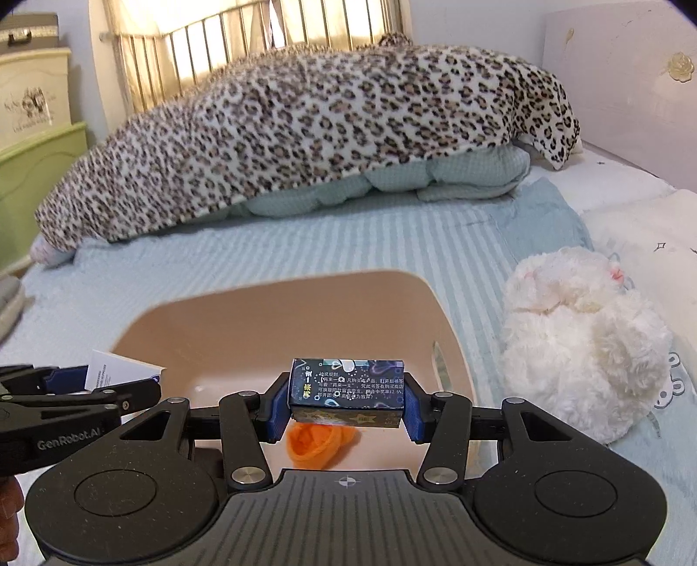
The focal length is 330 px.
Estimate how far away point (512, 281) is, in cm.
34.9
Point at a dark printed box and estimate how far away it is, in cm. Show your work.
Pixel: (327, 392)
Edges: (345, 425), (347, 359)
Span in pixels = √((347 - 345)² + (425 - 359)²) = 66 px
Physical span ≈ 2.6 cm
Distance from the camera = focal length × physical span / span in pixels = 330 × 2.6 / 66 = 13.0 cm
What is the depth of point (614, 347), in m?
0.176
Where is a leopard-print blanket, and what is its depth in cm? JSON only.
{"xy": [286, 119], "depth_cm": 57.4}
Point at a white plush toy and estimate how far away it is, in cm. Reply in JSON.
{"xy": [587, 346], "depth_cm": 21.3}
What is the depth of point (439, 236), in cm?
55.5
